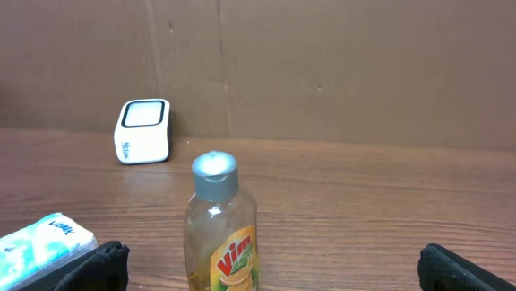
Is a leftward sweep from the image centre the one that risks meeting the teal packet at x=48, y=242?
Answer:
yes
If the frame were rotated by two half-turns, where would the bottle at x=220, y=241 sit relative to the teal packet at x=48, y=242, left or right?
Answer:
right
